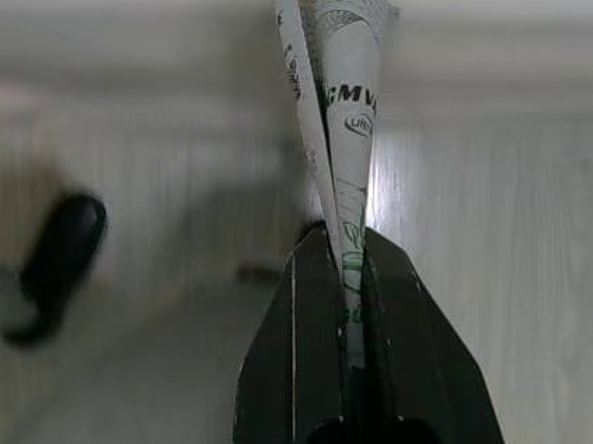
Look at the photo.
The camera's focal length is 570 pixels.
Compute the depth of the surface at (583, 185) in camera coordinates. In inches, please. 26.5 in
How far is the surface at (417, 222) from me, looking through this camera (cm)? 67.5 cm
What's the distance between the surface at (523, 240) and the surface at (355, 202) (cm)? 64.7 cm
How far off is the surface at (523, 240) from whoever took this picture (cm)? 68.2 cm
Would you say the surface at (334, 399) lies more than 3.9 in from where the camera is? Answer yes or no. No
